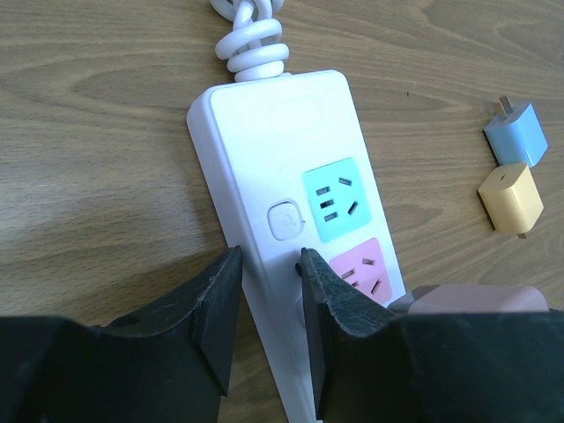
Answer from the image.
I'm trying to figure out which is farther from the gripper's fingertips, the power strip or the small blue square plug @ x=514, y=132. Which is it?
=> small blue square plug
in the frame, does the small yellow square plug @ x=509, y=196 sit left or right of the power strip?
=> right
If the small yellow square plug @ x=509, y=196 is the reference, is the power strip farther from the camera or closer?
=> closer
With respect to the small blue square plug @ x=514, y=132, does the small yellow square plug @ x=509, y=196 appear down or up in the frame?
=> down
